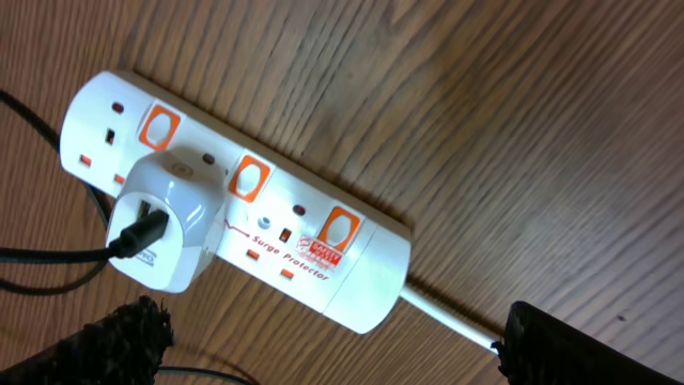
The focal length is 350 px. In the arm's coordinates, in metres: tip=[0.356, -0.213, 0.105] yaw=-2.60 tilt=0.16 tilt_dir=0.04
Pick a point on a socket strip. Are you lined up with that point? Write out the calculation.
Socket strip: at (310, 240)
Where the gripper would land: (367, 185)
Offset right in the picture ≈ -0.028 m
Offset up in the picture ≈ -0.023 m
Picture right, in the arm's axes = (cos(yaw), sin(yaw)) = (cos(-2.60), sin(-2.60)) = (-0.857, -0.516)
Picture up, in the arm's axes = (-sin(yaw), cos(yaw)) = (0.516, -0.857)
Move = offset right × picture right + offset up × picture up = -0.028 × (-0.857, -0.516) + (-0.023) × (0.516, -0.857) = (0.012, 0.034) m
Goal = tip + move = (0.356, -0.213) + (0.012, 0.034) = (0.368, -0.179) m
Length of the move = √(0.012² + 0.034²) = 0.036 m
Lined up (within 0.02 m)? 0.036 ≥ 0.02, so no
